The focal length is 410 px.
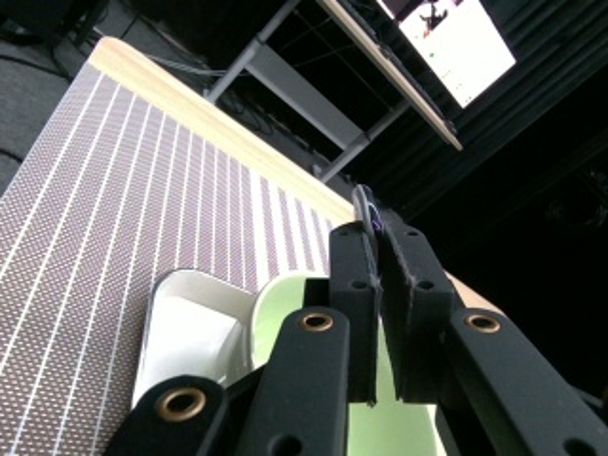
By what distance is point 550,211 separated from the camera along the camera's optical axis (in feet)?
5.406

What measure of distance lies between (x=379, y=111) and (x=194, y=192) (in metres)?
2.105

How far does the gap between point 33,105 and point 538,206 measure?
180.9 cm

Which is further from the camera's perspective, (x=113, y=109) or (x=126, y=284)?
(x=113, y=109)

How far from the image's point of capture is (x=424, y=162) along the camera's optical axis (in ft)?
8.724

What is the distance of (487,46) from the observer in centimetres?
193.3

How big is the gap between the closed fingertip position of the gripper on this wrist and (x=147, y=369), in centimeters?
13.9

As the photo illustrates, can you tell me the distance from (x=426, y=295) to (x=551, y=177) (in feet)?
5.921

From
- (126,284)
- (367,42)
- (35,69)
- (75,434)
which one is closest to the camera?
(75,434)

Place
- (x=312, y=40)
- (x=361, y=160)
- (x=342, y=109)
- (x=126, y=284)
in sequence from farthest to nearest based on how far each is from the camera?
(x=361, y=160), (x=342, y=109), (x=312, y=40), (x=126, y=284)

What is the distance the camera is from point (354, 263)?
8.9cm

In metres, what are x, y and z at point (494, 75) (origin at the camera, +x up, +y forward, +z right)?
(0.783, 2.032, 0.978)

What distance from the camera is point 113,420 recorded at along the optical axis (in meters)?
0.177

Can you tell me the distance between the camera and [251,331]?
6.45 inches

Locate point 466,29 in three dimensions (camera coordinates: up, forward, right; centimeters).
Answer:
(93.4, 187.5, 76.5)

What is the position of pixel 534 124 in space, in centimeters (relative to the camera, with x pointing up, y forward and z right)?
(39.8, 151.1, 88.6)

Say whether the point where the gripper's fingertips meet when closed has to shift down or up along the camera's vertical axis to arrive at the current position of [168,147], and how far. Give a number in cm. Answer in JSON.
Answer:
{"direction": "up", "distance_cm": 7.0}

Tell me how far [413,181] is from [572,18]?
1271 mm

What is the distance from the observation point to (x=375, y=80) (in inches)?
85.09

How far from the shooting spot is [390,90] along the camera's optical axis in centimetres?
218.7

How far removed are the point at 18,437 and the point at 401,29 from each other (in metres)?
2.061

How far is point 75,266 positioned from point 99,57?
0.208 meters

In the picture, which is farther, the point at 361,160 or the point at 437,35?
the point at 361,160

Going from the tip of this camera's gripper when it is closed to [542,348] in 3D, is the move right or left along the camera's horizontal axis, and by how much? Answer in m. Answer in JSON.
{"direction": "right", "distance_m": 0.842}

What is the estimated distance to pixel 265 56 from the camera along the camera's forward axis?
1.924m

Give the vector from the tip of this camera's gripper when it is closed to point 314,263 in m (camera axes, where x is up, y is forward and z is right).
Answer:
(-0.025, 0.266, -0.008)

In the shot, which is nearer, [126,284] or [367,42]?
[126,284]
